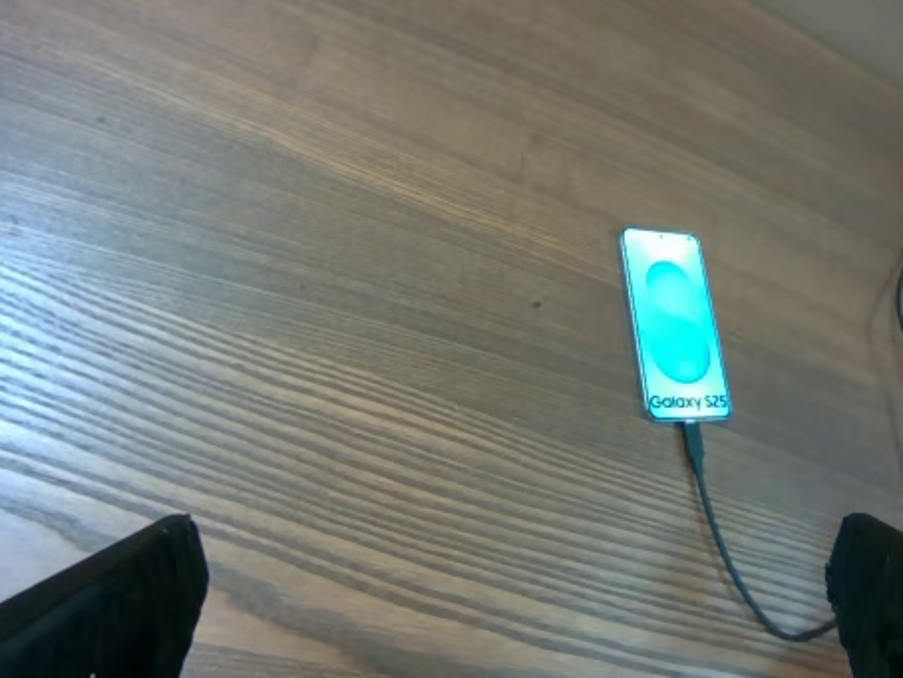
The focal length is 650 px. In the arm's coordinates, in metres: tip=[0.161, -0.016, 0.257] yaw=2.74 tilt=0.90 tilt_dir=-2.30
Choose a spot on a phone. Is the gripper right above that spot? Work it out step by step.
Phone: pixel (669, 297)
Where the gripper would land: (322, 566)
Offset right in the image ≈ 0.225 m
Offset up in the image ≈ 0.189 m
Image right, in the arm's axes = (cos(yaw), sin(yaw)) = (cos(2.74), sin(2.74)) = (-0.920, 0.391)
Image up, in the arm's axes = (-sin(yaw), cos(yaw)) = (-0.391, -0.920)
Move = offset right · image right + offset up · image up = 0.225 · (-0.920, 0.391) + 0.189 · (-0.391, -0.920) = (-0.281, -0.086) m
New position = tip + move = (0.161, -0.016) + (-0.281, -0.086) = (-0.120, -0.102) m
Length of the move = √((-0.281)² + (-0.086)²) = 0.294 m
Lined up (within 0.02 m)? 0.294 ≥ 0.02, so no
